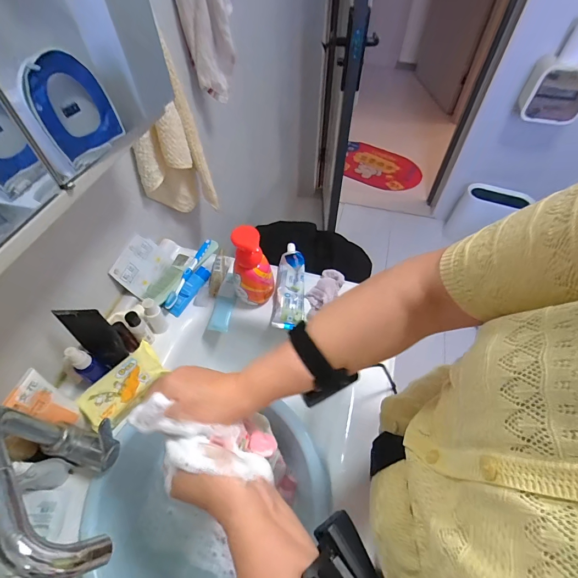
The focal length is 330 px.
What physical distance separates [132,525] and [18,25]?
1.84 metres

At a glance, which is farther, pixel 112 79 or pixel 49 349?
pixel 112 79

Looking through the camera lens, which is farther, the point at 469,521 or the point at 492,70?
the point at 492,70

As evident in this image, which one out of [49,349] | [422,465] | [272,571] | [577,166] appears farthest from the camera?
[577,166]

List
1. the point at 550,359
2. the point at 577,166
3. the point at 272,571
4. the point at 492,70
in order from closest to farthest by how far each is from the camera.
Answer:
1. the point at 550,359
2. the point at 272,571
3. the point at 492,70
4. the point at 577,166

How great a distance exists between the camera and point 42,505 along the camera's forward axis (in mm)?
427

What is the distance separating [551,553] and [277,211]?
2.08 meters

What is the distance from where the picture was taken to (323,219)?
220.5cm

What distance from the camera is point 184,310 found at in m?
0.62

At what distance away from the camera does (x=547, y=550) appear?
0.16 metres

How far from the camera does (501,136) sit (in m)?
1.42

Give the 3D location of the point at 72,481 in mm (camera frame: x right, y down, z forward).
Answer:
(-299, 266, 452)

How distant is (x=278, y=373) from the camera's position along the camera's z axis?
1.038ft

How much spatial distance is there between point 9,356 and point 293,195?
177.8 cm

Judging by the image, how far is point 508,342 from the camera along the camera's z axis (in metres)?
0.22

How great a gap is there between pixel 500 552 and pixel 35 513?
523mm

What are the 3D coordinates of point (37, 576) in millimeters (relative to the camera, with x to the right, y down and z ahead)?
(-185, 211, 241)

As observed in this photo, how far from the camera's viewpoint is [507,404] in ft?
0.66

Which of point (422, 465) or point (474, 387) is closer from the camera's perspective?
point (474, 387)

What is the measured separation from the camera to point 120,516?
1.563 ft

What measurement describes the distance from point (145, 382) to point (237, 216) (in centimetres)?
175.2

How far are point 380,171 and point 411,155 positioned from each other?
1.099ft

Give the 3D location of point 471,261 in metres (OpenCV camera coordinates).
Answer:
(0.141, -0.021, 0.254)
